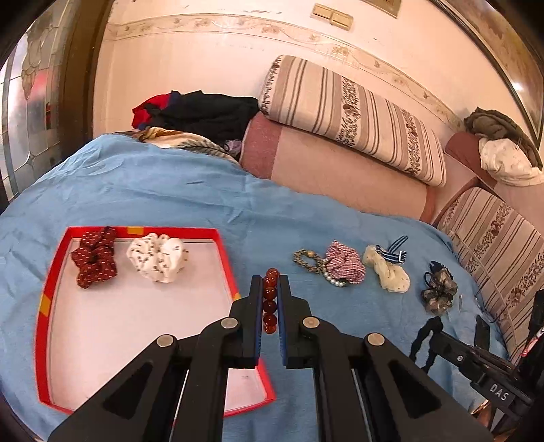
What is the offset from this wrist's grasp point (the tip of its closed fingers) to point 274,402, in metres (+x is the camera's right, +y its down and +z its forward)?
(0.004, 0.157, 0.039)

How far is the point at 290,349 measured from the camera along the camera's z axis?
2.71 inches

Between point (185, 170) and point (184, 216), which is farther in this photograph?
point (185, 170)

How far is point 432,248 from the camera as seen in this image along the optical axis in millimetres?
570

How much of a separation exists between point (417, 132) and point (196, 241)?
0.841 m

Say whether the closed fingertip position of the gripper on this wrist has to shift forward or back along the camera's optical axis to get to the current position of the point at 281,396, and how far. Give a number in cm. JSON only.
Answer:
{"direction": "forward", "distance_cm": 4.8}

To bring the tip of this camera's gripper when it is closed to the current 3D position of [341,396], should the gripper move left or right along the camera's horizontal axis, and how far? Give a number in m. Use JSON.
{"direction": "right", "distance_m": 0.020}

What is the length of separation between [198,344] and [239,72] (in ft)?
3.023

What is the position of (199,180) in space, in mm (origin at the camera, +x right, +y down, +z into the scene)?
(-175, -118, 486)

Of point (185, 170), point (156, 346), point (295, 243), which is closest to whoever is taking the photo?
point (156, 346)

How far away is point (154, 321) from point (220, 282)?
10.9 centimetres

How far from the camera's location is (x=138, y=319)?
194 mm

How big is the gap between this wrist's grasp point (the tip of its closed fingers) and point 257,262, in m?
0.212

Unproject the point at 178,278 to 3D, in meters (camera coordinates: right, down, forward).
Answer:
(-0.126, 0.069, 0.262)

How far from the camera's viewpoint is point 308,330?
7.4cm

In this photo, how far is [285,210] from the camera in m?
0.488

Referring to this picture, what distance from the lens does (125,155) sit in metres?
0.456

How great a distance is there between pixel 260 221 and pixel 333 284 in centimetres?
18.9

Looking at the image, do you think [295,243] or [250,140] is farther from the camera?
[250,140]

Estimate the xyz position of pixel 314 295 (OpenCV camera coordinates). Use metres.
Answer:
(0.071, 0.110, 0.320)

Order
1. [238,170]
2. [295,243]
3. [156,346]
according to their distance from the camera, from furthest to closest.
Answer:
[238,170] > [295,243] > [156,346]

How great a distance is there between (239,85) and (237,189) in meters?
0.535

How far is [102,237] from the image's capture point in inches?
8.88

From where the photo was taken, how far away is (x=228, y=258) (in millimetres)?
328

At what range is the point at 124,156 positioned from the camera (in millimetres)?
453

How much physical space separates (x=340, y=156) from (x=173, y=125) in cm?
57.1

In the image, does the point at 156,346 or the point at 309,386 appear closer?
the point at 156,346
